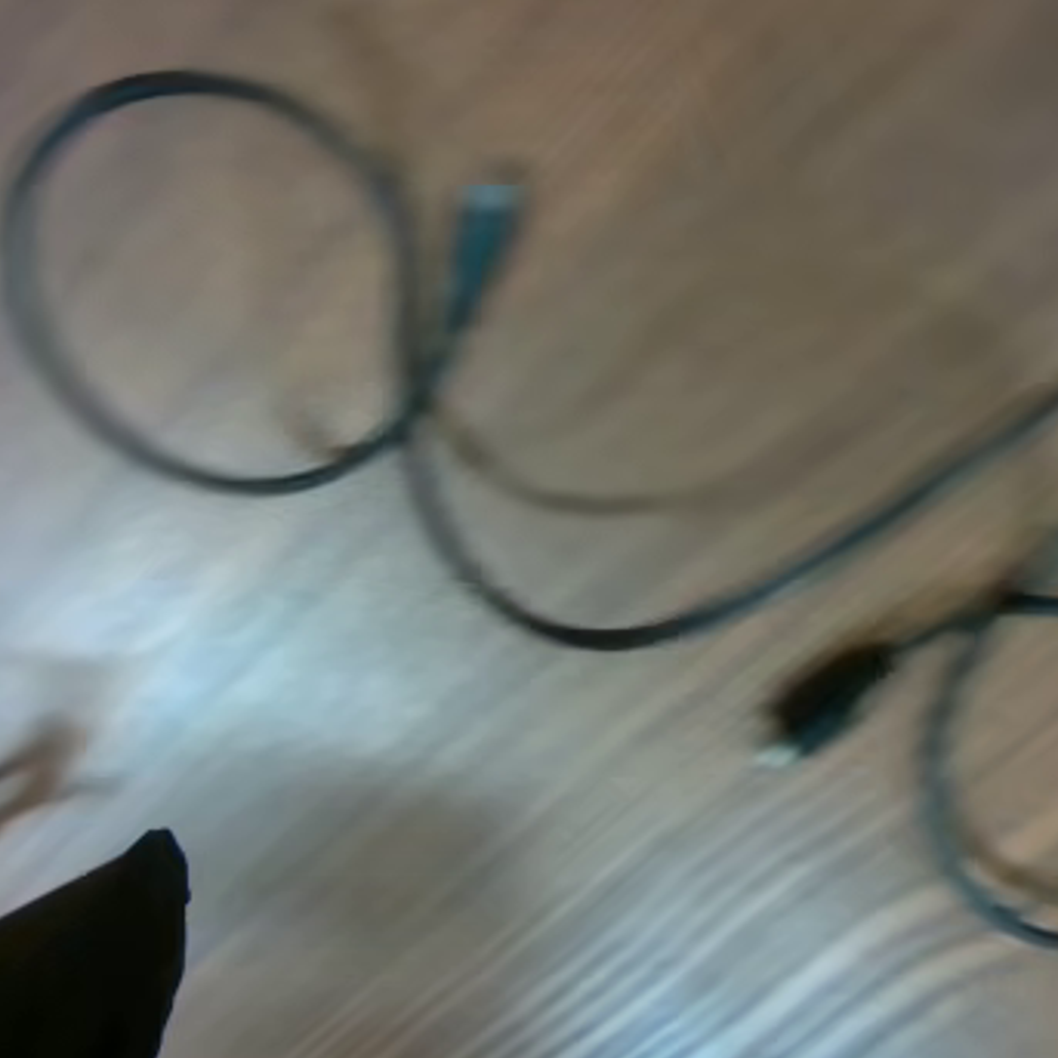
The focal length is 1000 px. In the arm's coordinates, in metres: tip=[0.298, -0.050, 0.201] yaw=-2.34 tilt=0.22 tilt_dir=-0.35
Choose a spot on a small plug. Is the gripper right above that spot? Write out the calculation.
Small plug: pixel (818, 701)
Going straight down, the gripper lands at: (736, 498)
Error right in the image ~ 0.027 m
Error up in the image ~ -0.064 m
Image right, in the arm's axes = (cos(yaw), sin(yaw)) = (cos(-2.34), sin(-2.34)) = (-0.696, -0.718)
Image up, in the arm's axes = (-sin(yaw), cos(yaw)) = (0.718, -0.696)
Move = error right * image right + error up * image up = 0.027 * (-0.696, -0.718) + (-0.064) * (0.718, -0.696) = (-0.065, 0.025) m
Target = tip + move = (0.298, -0.050) + (-0.065, 0.025) = (0.233, -0.025) m
Distance to move = sqrt((-0.065)**2 + 0.025**2) = 0.070 m
Lined up (within 0.02 m)? 0.070 >= 0.02, so no
